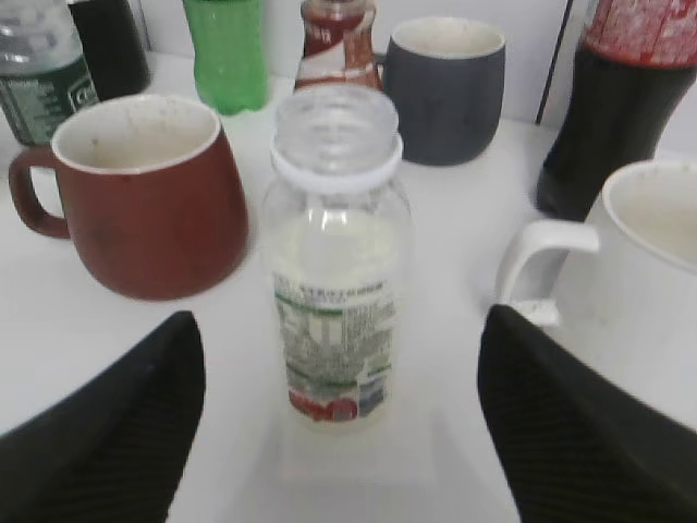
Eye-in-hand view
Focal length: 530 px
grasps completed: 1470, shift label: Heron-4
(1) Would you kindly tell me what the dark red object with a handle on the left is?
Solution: A mug
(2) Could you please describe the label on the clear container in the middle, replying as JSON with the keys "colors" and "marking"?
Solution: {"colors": ["green", "white", "red"], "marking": "printed label with small text"}
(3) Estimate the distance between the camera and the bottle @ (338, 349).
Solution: 18.1 cm
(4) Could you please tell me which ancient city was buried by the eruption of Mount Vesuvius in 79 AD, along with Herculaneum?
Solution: The city was Pompeii.
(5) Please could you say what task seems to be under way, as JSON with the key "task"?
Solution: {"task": "reaching toward an item on a white table, probably to grasp it"}
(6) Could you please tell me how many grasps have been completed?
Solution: 1470 grasps have been completed.
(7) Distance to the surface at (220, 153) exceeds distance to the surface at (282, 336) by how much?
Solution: 6.8 cm
